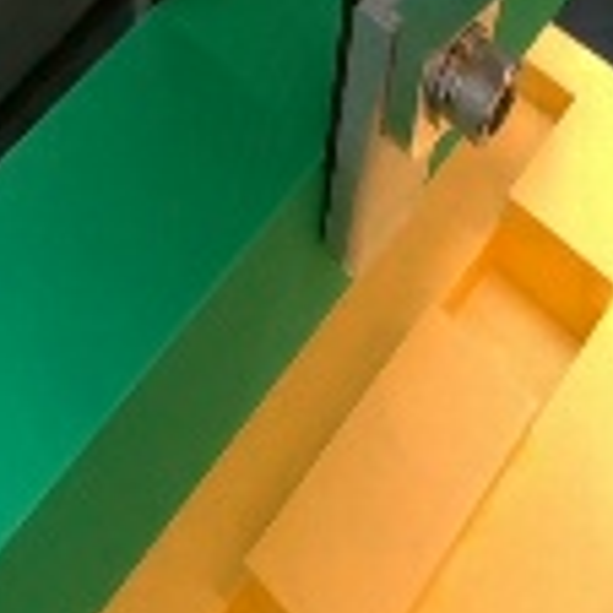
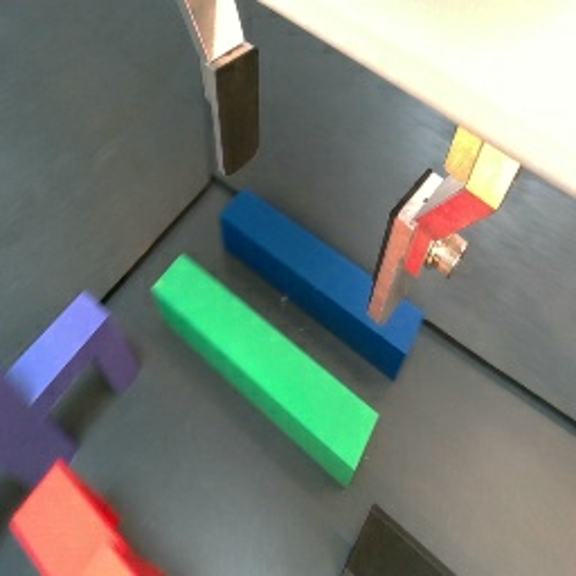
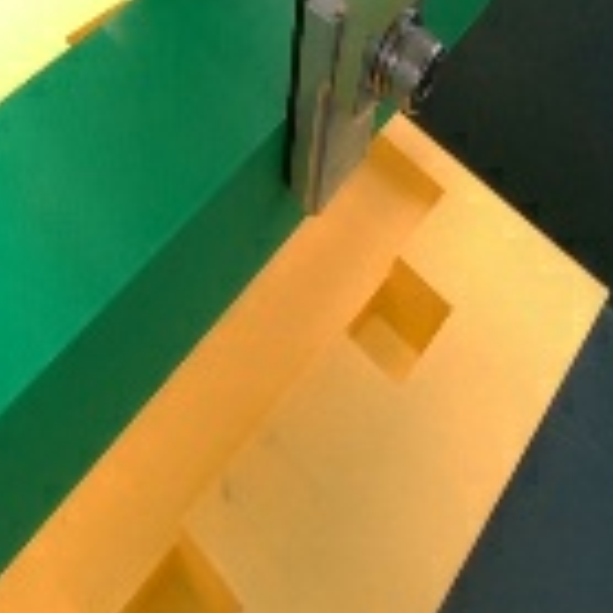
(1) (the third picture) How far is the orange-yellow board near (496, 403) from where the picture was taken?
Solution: About 21.8 centimetres.
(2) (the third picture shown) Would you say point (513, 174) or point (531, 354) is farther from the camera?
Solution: Point (513, 174) is the farther one.
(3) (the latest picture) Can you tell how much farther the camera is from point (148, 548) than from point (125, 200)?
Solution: About 7.5 centimetres further away.
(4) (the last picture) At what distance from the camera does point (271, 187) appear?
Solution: That's 13.0 centimetres.
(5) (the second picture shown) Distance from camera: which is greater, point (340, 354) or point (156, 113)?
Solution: Point (156, 113) is further away.
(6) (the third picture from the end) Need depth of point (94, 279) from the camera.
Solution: The camera is 11.6 centimetres from point (94, 279).
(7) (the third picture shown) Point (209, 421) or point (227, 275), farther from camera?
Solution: The more distant is point (209, 421).
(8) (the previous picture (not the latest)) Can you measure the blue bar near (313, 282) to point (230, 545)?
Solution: approx 16.7 centimetres
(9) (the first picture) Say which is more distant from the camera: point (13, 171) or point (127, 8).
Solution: point (127, 8)
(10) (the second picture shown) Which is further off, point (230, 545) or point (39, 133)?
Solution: Farther: point (39, 133)
